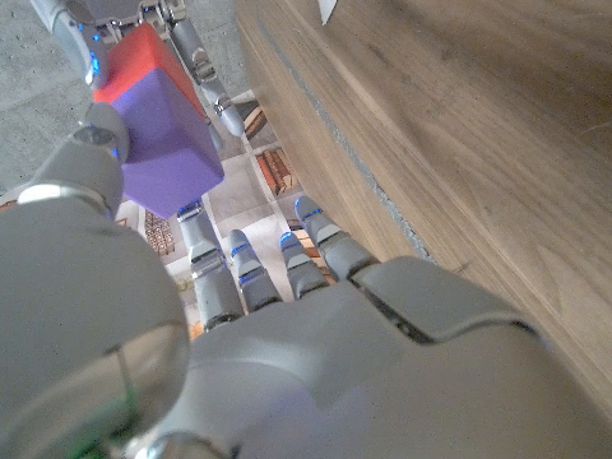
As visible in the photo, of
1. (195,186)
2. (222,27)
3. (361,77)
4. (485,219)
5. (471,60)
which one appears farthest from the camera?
(222,27)

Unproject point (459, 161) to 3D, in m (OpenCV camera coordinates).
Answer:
(0.102, -0.043, 0.216)

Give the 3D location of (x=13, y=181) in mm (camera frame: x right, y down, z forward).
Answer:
(-894, -136, 744)

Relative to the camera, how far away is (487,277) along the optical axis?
229mm

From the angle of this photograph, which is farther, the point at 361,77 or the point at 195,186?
the point at 361,77

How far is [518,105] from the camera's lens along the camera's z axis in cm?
16.8

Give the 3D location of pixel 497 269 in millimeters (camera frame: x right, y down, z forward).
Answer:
(128, 26, 219)

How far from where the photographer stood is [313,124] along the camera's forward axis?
17.99 inches

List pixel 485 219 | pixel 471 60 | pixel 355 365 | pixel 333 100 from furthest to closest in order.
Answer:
pixel 333 100 > pixel 485 219 > pixel 471 60 > pixel 355 365

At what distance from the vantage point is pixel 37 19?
531 mm

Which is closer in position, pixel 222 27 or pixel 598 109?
pixel 598 109

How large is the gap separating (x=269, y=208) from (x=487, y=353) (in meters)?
0.605

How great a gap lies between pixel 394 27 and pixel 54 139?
925 mm

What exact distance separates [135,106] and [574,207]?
0.209m

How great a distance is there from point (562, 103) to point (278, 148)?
0.652 m

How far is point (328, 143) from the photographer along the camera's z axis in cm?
42.7

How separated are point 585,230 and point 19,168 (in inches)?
45.20

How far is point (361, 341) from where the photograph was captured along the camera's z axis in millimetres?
63

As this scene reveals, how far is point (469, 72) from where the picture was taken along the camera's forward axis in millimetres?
186

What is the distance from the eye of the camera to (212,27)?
0.721 m

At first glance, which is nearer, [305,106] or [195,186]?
[195,186]

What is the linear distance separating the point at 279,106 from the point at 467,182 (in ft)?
1.527

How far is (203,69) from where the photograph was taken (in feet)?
0.736
